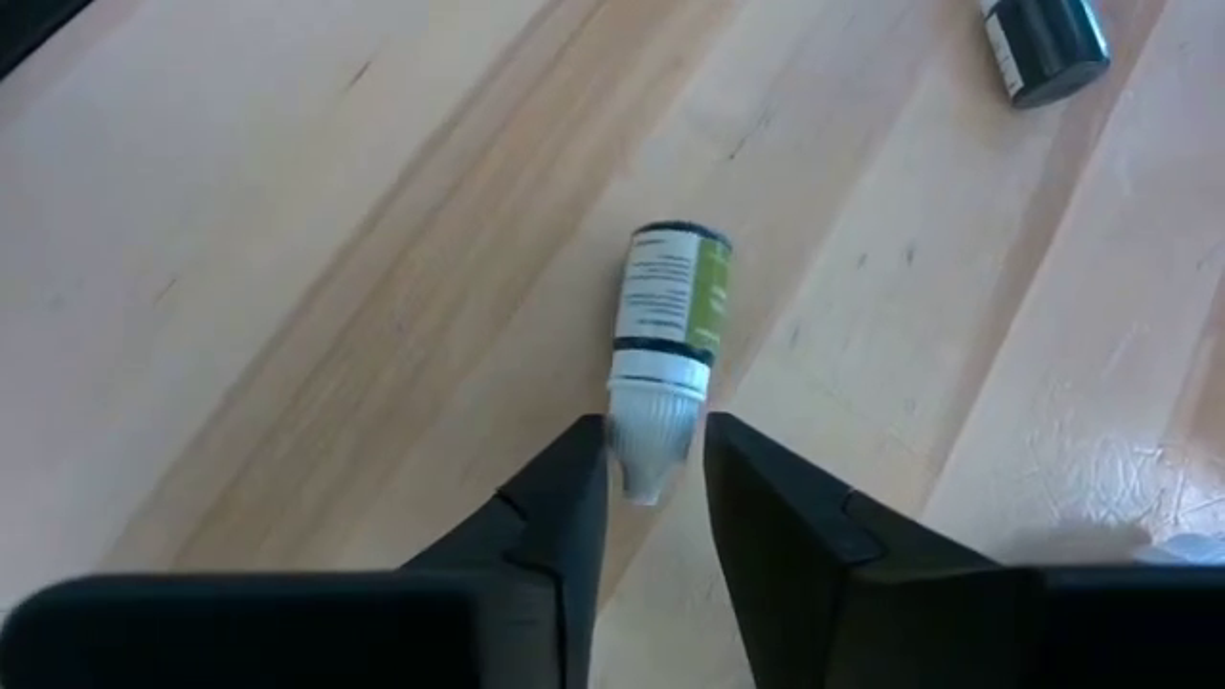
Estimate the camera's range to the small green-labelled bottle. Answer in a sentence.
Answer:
I'd say 10.5 cm.
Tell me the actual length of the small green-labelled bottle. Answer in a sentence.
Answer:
I'd guess 4.8 cm.
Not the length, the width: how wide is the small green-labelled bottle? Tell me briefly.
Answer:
Somewhere near 1.7 cm.
